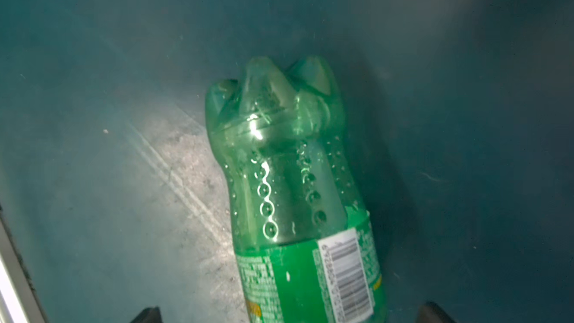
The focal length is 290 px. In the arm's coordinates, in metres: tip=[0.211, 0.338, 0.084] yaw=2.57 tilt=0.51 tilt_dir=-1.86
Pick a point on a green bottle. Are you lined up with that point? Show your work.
Green bottle: at (303, 238)
Spot straight below the gripper: (281, 306)
Error right in the image ≈ 0.008 m
Error up in the image ≈ 0.023 m
Image right, in the arm's axes = (cos(yaw), sin(yaw)) = (cos(2.57), sin(2.57)) = (-0.841, 0.541)
Image up, in the arm's axes = (-sin(yaw), cos(yaw)) = (-0.541, -0.841)
Move = error right × image right + error up × image up = 0.008 × (-0.841, 0.541) + 0.023 × (-0.541, -0.841) = (-0.019, -0.015) m
Goal = tip + move = (0.211, 0.338) + (-0.019, -0.015) = (0.192, 0.323) m
Length of the move = √((-0.019)² + (-0.015)²) = 0.024 m
Lined up (within 0.02 m)? 0.024 ≥ 0.02, so no
